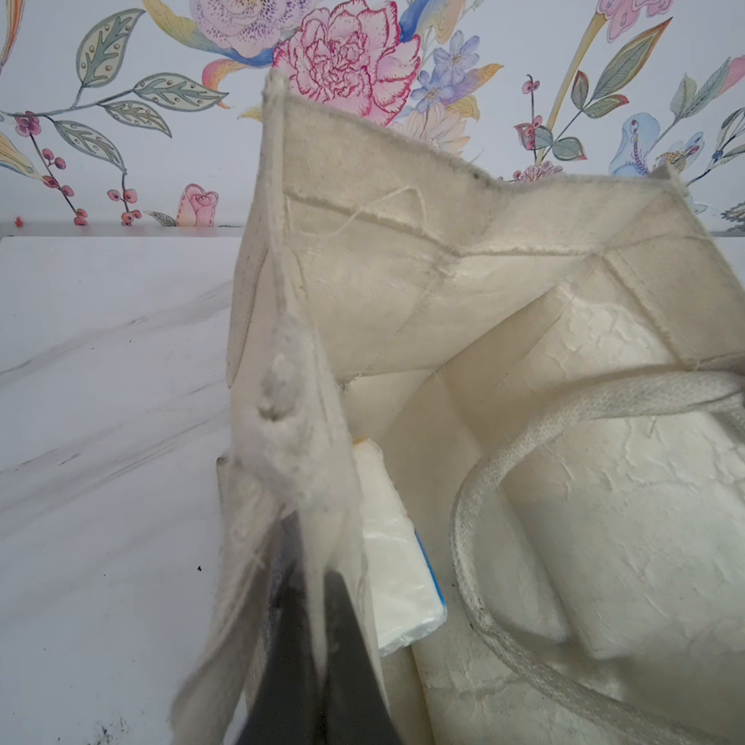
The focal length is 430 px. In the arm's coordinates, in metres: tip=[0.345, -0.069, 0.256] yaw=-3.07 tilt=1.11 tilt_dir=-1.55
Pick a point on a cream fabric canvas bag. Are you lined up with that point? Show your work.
Cream fabric canvas bag: at (408, 285)
Where the gripper would land, going straight down: (282, 664)
Error right in the picture ≈ 0.039 m
Error up in the picture ≈ 0.113 m
Picture right, in the arm's axes = (cos(yaw), sin(yaw)) = (cos(-3.07), sin(-3.07)) = (-0.997, -0.072)
Picture up, in the arm's axes = (-sin(yaw), cos(yaw)) = (0.072, -0.997)
Move = error right × picture right + error up × picture up = 0.039 × (-0.997, -0.072) + 0.113 × (0.072, -0.997) = (-0.031, -0.115) m
Goal = tip + move = (0.345, -0.069) + (-0.031, -0.115) = (0.314, -0.184) m
Length of the move = √((-0.031)² + (-0.115)²) = 0.119 m
Lined up (within 0.02 m)? 0.119 ≥ 0.02, so no
